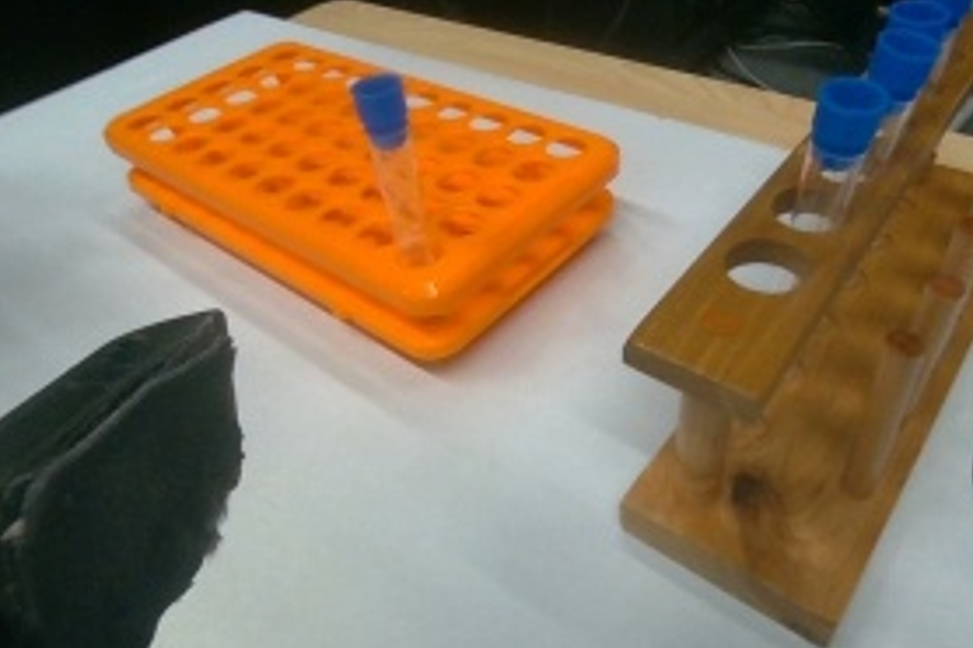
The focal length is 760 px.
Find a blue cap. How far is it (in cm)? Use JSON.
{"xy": [908, 50], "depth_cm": 21.0}
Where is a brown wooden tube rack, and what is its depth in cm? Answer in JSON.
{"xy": [743, 502], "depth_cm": 22.8}
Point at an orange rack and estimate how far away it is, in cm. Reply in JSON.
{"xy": [243, 148], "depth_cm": 35.3}
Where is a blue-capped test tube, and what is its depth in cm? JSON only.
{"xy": [383, 106], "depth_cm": 23.2}
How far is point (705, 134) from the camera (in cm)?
42.1
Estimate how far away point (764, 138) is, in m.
0.454
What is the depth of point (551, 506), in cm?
25.0
